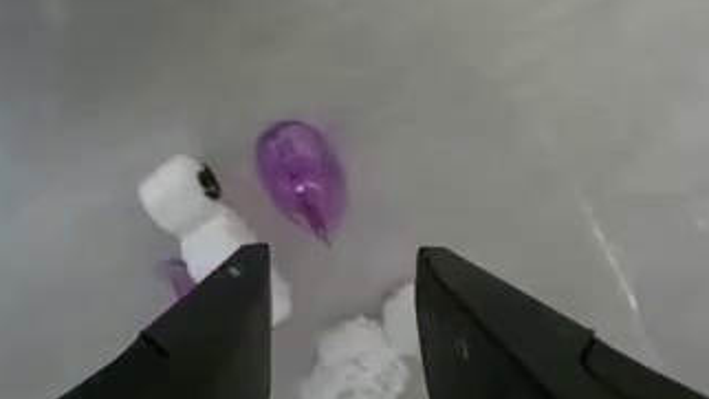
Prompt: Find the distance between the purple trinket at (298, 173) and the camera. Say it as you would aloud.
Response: fourteen centimetres

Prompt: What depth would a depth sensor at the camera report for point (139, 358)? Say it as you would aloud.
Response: seven centimetres

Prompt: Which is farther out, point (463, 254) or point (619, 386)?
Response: point (463, 254)

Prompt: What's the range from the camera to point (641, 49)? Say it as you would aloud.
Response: fourteen centimetres

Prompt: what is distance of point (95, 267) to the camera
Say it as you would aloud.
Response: fourteen centimetres

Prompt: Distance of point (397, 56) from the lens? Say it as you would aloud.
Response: thirteen centimetres

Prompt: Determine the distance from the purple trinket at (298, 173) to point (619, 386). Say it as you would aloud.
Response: eight centimetres

